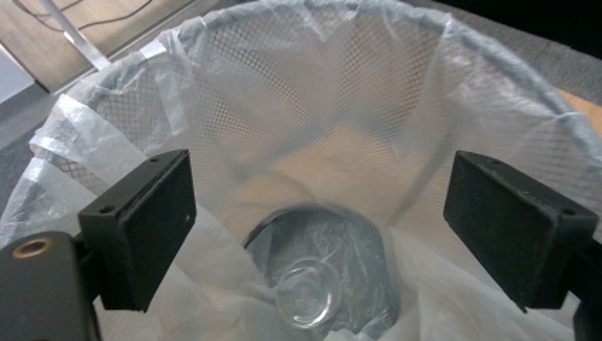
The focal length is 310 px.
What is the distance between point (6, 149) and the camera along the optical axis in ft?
4.08

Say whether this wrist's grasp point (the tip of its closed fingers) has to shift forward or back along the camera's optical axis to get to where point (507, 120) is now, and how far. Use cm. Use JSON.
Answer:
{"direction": "forward", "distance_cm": 2.5}

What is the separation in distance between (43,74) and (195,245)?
5.662ft

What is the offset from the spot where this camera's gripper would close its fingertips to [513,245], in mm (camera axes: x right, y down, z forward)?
(42, 16, -37)

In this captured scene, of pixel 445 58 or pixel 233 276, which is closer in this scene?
pixel 445 58

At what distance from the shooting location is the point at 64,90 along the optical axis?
1369 millimetres

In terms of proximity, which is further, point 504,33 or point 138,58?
point 504,33

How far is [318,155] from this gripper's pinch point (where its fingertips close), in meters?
0.18

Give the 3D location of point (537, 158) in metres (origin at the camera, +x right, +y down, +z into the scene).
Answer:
(0.101, -0.005, 0.131)

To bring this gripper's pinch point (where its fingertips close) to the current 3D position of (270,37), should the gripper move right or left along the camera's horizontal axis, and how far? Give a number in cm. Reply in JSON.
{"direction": "left", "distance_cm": 2.8}

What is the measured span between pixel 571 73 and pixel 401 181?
143.0cm

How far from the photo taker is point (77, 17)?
160.3cm

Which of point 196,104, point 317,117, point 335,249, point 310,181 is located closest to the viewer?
point 196,104

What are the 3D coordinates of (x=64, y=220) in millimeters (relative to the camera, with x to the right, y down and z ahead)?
(-100, 21, 130)

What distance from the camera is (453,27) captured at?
0.15 metres

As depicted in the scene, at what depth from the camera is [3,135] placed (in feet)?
4.19

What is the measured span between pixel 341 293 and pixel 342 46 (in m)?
0.26

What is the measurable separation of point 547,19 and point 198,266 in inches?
60.36

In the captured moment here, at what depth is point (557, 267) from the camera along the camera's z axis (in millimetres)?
66

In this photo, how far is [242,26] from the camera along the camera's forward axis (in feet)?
0.57

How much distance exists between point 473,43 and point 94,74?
7.21 inches

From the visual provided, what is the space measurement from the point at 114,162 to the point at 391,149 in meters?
0.19

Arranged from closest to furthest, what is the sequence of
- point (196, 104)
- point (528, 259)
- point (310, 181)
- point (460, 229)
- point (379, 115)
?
1. point (528, 259)
2. point (460, 229)
3. point (196, 104)
4. point (379, 115)
5. point (310, 181)

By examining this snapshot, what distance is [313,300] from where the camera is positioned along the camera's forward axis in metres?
0.34

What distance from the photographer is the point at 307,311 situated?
332 millimetres

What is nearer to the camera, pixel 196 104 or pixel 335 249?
pixel 196 104

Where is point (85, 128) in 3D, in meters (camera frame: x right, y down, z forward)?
(-0.099, -0.019, 0.141)
